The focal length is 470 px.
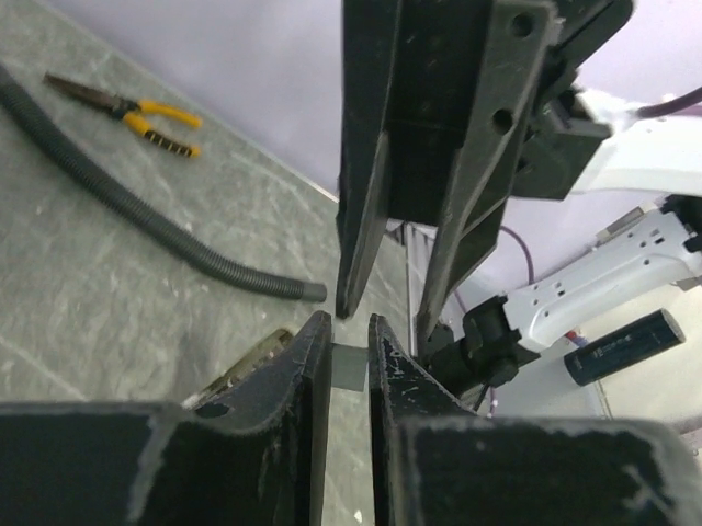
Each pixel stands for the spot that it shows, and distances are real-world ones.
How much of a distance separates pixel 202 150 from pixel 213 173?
0.037 meters

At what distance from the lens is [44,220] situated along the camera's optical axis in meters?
0.411

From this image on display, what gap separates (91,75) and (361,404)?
59.3 cm

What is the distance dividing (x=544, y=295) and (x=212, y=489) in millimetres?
524

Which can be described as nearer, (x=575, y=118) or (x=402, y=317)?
(x=575, y=118)

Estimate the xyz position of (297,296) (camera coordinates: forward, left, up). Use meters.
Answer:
(0.536, 0.059, -0.038)

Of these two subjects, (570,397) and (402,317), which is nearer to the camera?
(402,317)

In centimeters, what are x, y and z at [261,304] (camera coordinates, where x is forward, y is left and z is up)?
(51.3, 9.5, -4.4)

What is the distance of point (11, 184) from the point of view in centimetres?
40.9

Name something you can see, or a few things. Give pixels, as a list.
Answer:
- staples (347,368)

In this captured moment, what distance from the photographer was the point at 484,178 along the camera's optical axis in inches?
6.61

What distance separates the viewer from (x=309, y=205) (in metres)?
0.670

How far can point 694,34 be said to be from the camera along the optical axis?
1.853ft

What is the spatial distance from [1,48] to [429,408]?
590mm

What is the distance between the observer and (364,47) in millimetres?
175

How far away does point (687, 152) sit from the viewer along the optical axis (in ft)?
1.052

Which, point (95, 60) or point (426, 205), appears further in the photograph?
point (95, 60)

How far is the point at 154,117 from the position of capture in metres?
0.559
